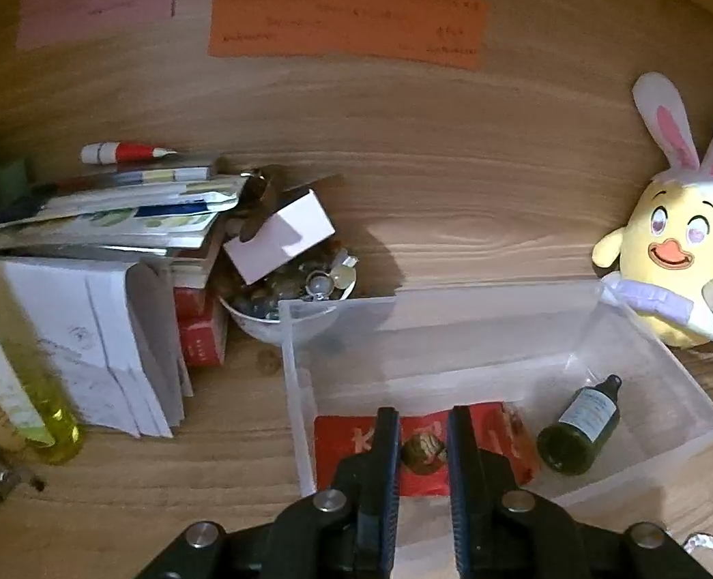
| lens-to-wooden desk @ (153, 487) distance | 22.5 cm |
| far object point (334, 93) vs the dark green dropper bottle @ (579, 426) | point (334, 93) |
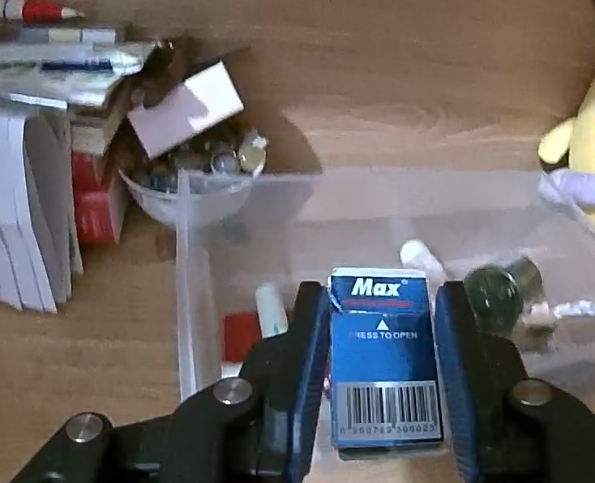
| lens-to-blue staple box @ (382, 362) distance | 12.1 cm |
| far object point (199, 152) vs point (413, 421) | point (199, 152) |
